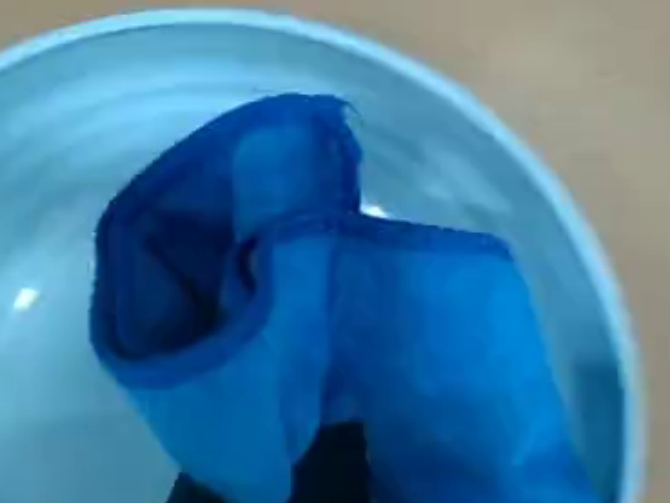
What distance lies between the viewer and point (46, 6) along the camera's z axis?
17.0 centimetres

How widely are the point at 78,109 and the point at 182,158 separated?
4.4 centimetres

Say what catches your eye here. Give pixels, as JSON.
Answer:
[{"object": "cloth", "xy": [300, 324]}]

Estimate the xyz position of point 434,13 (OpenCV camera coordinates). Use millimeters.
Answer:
(25, -59, 174)

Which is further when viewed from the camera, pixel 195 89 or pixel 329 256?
pixel 195 89

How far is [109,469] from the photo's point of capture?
177 millimetres

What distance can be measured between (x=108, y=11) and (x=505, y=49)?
0.10 m

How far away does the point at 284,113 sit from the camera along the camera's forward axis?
0.13 m

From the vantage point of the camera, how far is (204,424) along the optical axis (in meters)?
0.11

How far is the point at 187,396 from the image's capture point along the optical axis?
0.354ft

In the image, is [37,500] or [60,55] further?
[37,500]

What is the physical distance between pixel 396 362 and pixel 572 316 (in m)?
0.06

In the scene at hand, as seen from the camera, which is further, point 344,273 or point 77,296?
point 77,296

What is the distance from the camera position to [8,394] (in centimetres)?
17.4

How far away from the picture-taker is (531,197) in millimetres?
159

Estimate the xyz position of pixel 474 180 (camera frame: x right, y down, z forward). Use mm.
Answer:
(32, -17, 164)

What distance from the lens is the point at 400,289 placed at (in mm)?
130

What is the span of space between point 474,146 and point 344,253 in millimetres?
49
